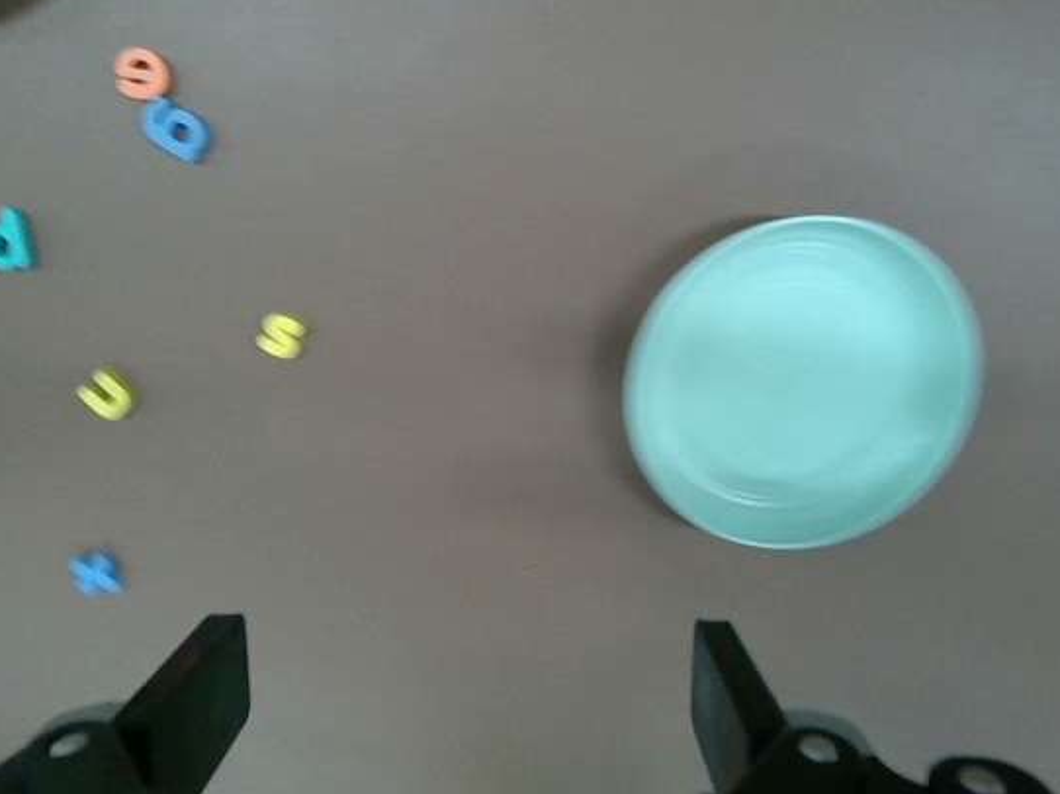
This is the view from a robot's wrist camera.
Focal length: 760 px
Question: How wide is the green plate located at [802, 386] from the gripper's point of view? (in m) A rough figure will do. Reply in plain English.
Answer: The span of the green plate located at [802, 386] from edge to edge is 0.20 m.

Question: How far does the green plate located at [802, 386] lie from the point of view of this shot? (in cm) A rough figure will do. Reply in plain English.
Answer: Relative to the camera, the green plate located at [802, 386] sits at a depth of 45 cm.

